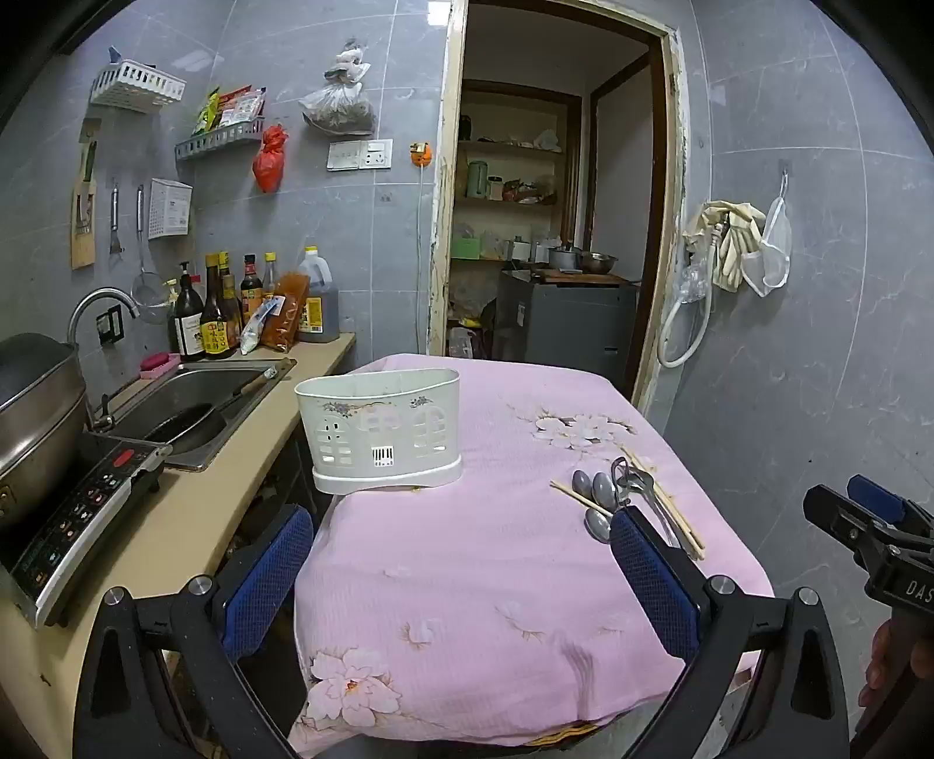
The width across the white utensil holder works out to 0.17 m.
Of the two, the open doorway and the white utensil holder, the farther is the open doorway.
The nearer to the camera, of the pink floral tablecloth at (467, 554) and the sink, is the pink floral tablecloth.
